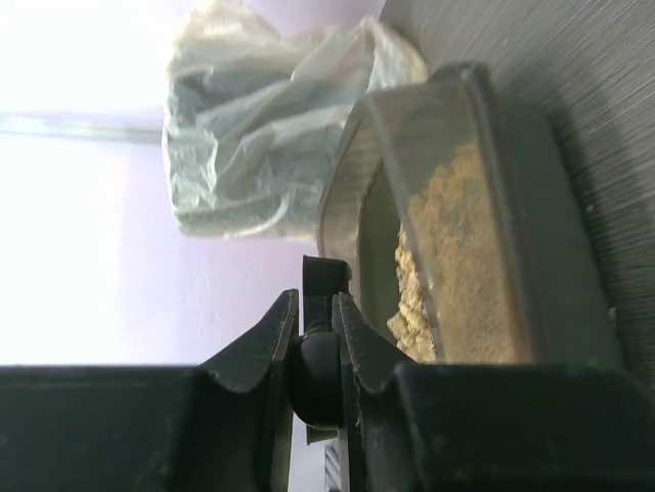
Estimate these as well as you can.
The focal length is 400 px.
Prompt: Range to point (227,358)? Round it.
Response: approx. 8 cm

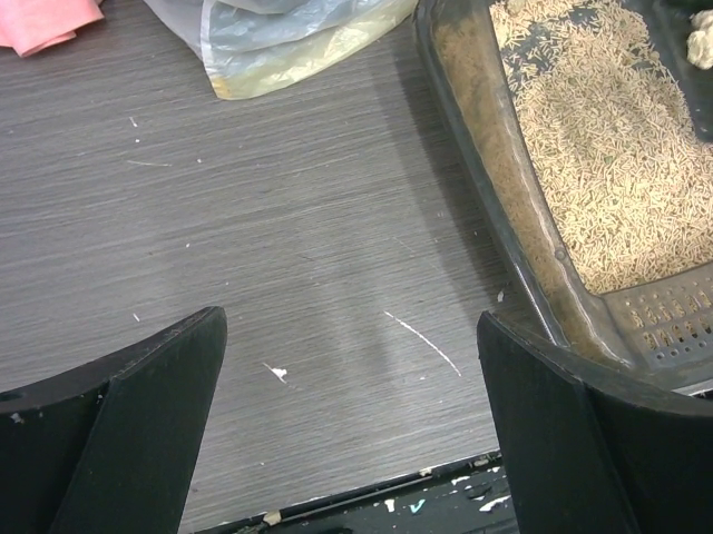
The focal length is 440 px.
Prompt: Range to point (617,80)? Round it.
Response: approx. 38 cm

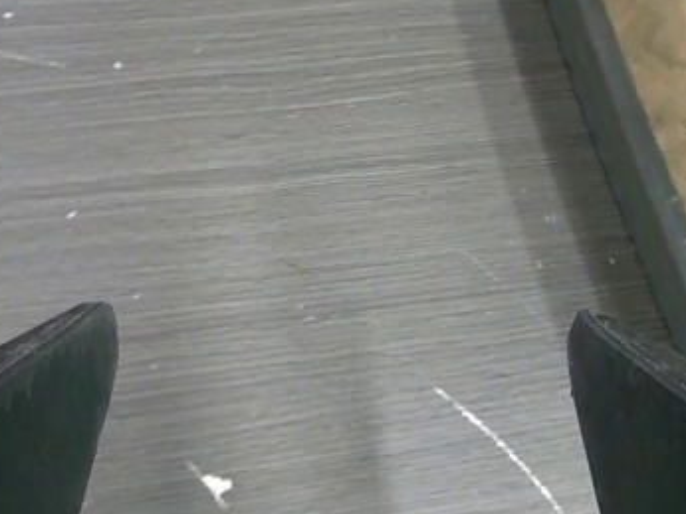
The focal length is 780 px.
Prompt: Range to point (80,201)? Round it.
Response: approx. 33 cm

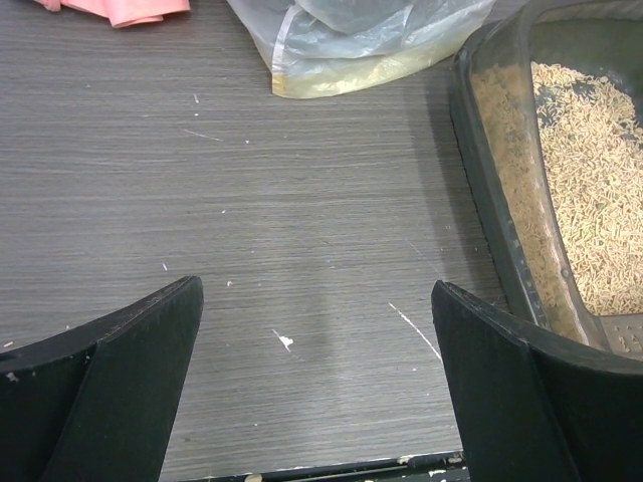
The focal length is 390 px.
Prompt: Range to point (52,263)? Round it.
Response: approx. 32 cm

